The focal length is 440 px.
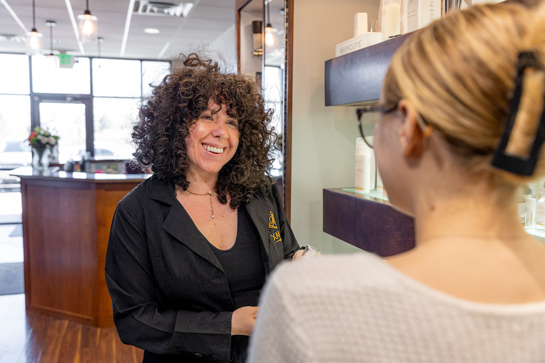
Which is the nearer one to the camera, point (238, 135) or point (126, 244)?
point (126, 244)

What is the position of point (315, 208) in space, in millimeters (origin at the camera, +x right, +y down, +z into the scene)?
(263, 165, 2680)

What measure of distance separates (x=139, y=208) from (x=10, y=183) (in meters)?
9.34

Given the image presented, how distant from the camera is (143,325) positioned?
4.40 ft

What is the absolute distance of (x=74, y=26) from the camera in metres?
6.88

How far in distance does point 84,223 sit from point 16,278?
5.60 feet

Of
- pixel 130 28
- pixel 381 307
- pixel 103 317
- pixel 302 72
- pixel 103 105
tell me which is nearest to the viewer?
pixel 381 307

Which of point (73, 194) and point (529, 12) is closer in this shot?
point (529, 12)

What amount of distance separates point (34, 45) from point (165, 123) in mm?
4886

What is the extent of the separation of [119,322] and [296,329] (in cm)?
104

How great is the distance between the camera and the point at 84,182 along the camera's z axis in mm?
3668

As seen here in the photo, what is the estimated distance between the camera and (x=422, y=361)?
1.61ft

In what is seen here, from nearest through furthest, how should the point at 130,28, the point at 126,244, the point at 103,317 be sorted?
the point at 126,244
the point at 103,317
the point at 130,28

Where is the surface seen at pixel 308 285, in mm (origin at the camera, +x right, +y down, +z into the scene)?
(42, 119, 509)

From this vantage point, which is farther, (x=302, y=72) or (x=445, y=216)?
(x=302, y=72)

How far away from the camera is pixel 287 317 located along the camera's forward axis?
516 mm

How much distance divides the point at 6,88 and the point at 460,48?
10796 millimetres

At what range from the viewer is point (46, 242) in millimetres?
3914

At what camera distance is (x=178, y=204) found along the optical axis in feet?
4.84

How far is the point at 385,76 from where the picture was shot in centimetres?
60

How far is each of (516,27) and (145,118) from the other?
137 cm

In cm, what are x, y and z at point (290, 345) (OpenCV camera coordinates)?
(2, 19, 52)

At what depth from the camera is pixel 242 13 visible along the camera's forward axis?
3.35 meters
